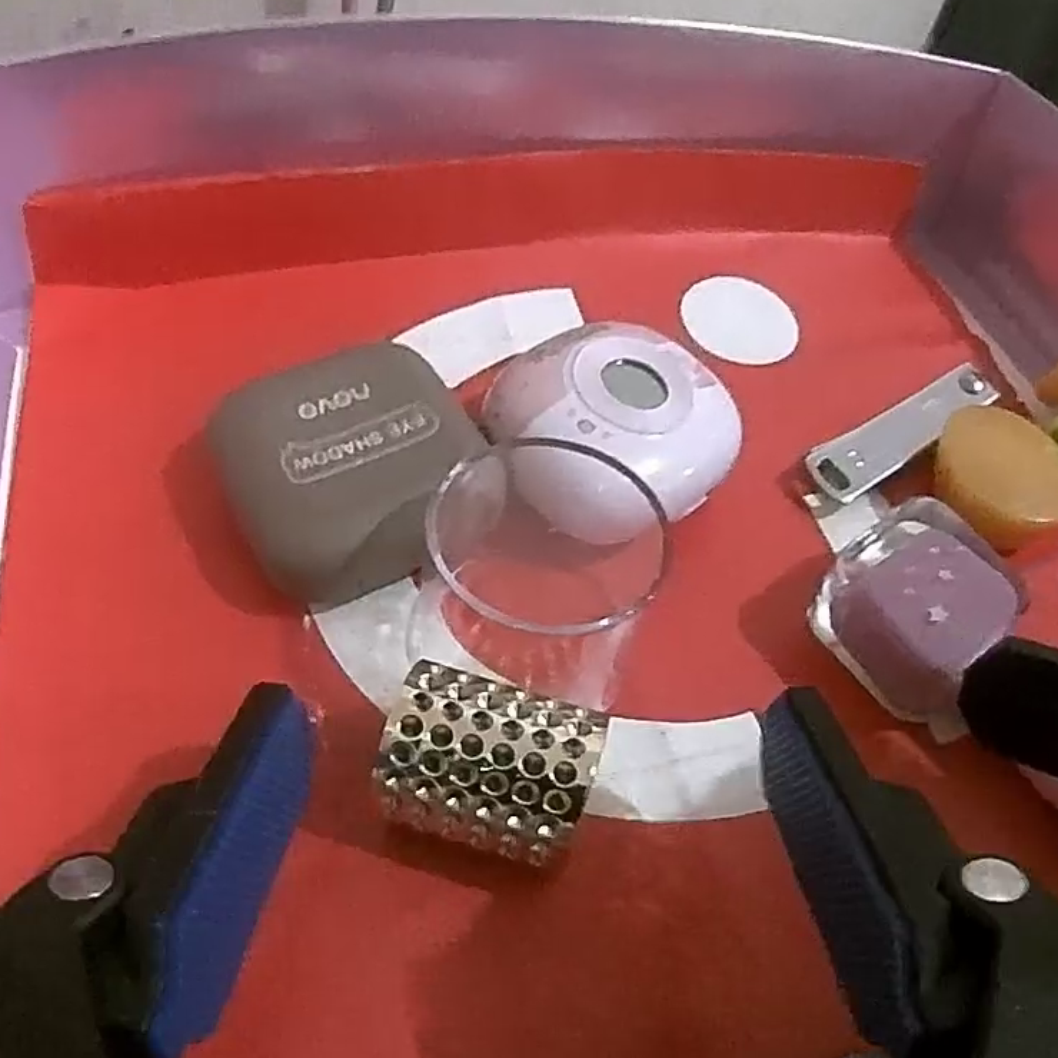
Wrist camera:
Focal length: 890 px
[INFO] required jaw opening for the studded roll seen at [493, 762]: 0.031 metres
